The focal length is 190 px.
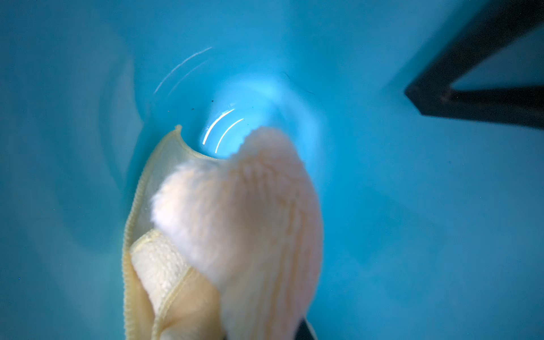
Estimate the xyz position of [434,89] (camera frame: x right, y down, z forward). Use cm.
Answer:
(6.7, -2.9, 7.6)

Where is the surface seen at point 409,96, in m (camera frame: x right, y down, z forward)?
(0.062, -0.029, 0.084)

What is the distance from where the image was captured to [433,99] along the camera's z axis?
0.078 m

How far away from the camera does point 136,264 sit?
0.315 feet

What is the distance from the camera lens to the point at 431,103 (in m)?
0.079

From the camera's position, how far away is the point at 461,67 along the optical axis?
0.215 ft

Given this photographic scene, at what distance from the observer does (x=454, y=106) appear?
7.3 centimetres

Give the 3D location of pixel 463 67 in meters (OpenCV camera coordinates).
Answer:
(0.067, -0.031, 0.065)

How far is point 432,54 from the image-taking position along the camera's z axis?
77 mm

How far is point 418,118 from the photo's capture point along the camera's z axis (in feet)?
0.307

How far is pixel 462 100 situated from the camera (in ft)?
0.232

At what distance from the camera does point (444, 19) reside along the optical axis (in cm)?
7.1
